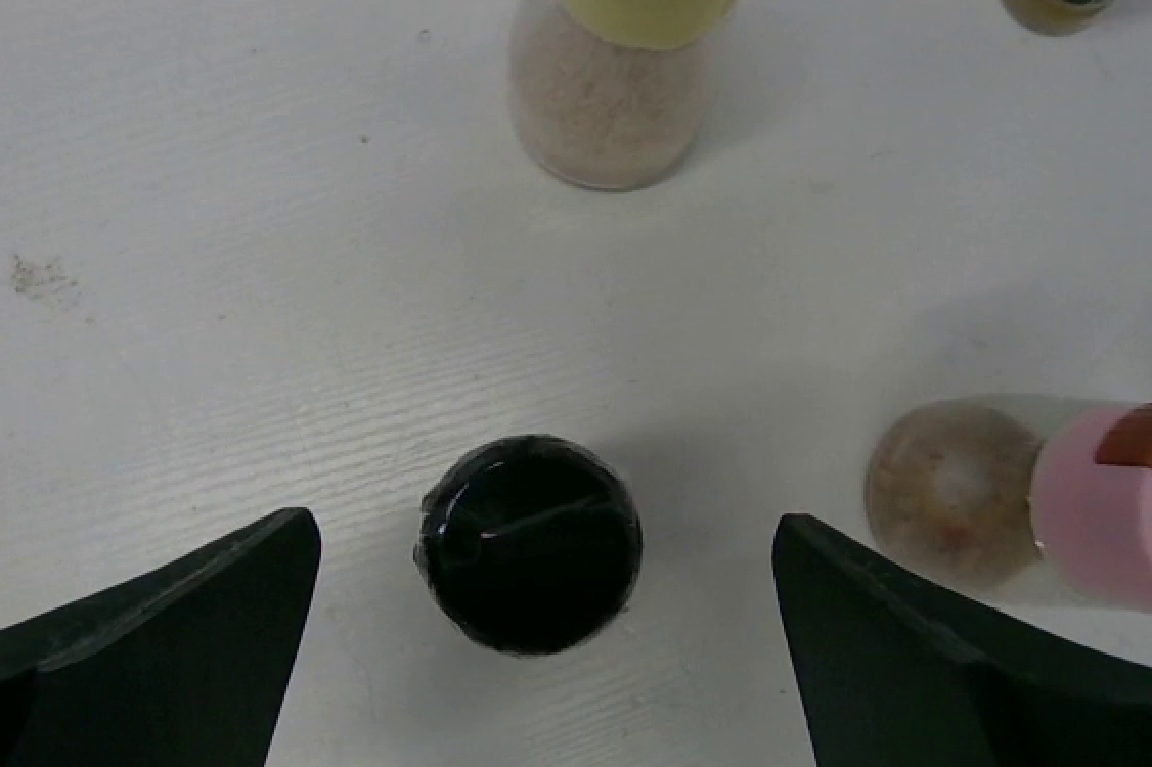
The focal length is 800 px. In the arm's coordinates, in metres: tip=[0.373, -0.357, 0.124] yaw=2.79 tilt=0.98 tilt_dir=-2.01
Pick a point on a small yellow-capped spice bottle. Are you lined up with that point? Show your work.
Small yellow-capped spice bottle: at (621, 11)
Where the gripper would land if it went straight down: (544, 529)
Offset right in the picture ~ 0.016 m
Offset up in the picture ~ 0.109 m
Picture right, in the arm's axes = (cos(yaw), sin(yaw)) = (cos(2.79), sin(2.79)) = (-0.939, 0.344)
Picture up, in the arm's axes = (-sin(yaw), cos(yaw)) = (-0.344, -0.939)
Move = offset right * picture right + offset up * picture up = 0.016 * (-0.939, 0.344) + 0.109 * (-0.344, -0.939) = (-0.053, -0.097) m
New position = tip + move = (0.373, -0.357) + (-0.053, -0.097) = (0.320, -0.454) m
Distance to move = sqrt((-0.053)**2 + (-0.097)**2) = 0.111 m
Lined up (within 0.02 m)? 0.111 >= 0.02, so no
